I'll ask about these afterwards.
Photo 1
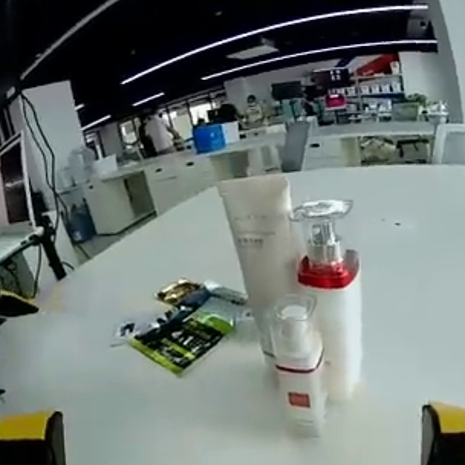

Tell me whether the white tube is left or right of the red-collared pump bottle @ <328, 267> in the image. Left
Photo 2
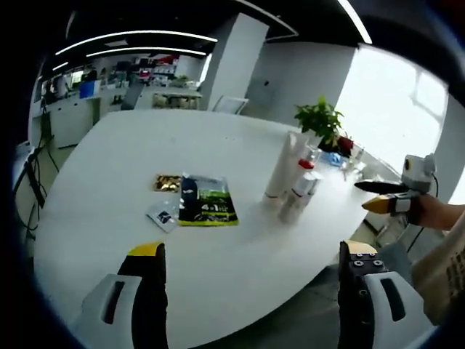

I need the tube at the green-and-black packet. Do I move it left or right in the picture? Left
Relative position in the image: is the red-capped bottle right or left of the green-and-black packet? Right
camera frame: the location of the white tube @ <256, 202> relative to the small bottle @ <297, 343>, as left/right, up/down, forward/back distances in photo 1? 23 millimetres left, 91 millimetres up, 36 millimetres forward
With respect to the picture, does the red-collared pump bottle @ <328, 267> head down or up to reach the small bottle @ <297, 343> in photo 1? Down
